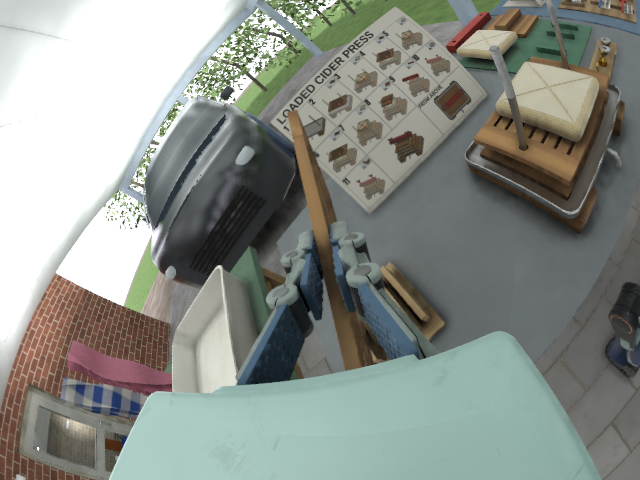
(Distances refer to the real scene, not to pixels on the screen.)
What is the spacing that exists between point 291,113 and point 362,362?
221 mm

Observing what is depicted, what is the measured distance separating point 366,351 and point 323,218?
12.6cm

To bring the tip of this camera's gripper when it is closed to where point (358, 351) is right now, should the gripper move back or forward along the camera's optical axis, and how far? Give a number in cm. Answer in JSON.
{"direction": "back", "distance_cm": 3.0}

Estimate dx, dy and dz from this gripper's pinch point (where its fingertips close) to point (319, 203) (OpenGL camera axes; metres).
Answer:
(-0.005, 0.034, -0.006)

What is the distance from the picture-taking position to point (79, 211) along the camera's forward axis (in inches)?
113.69

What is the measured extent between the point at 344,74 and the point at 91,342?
4413mm

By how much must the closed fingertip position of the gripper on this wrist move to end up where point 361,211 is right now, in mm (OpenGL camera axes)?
(92, 75, -404)

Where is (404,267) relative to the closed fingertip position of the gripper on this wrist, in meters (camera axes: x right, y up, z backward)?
(0.147, -0.041, -0.259)

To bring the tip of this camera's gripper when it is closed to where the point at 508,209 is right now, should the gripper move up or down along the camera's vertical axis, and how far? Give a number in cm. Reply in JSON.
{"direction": "up", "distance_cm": 5.8}

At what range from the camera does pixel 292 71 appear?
6731mm

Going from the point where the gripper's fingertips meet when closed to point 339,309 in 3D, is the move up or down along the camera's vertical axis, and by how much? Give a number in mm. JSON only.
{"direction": "down", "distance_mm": 34}

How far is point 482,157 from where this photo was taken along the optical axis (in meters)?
0.34

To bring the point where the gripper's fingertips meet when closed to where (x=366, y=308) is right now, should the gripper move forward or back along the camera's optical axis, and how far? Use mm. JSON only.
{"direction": "back", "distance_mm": 72}

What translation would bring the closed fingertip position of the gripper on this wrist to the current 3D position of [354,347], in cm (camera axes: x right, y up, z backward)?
(1.5, -5.5, 3.3)

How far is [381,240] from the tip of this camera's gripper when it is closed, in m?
0.35

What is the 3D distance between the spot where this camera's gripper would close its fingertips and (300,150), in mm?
90

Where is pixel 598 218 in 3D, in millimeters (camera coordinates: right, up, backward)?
(406, 31, -198)

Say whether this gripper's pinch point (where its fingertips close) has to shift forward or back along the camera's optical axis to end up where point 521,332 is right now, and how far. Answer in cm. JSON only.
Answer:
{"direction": "forward", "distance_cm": 7.1}

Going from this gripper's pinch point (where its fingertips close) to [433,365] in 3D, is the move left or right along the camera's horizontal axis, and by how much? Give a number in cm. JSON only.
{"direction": "right", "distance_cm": 1.6}

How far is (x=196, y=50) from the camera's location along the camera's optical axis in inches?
158.55
